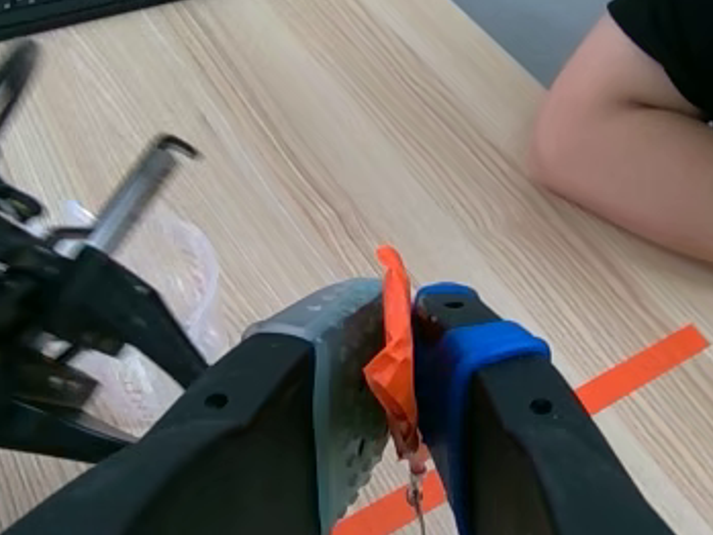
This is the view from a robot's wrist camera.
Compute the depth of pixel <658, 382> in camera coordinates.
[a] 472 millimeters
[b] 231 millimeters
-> a
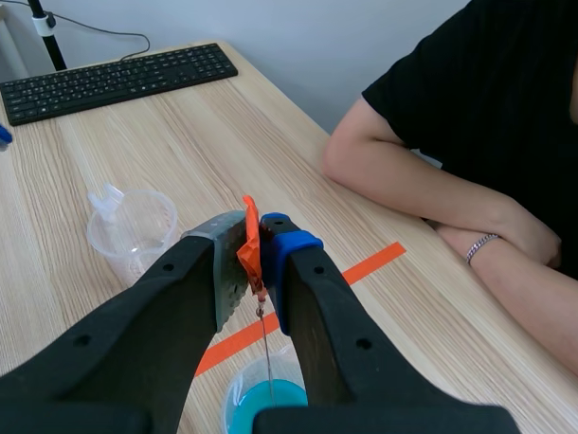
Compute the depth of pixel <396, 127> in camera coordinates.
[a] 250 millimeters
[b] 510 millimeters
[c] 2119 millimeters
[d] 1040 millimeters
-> b
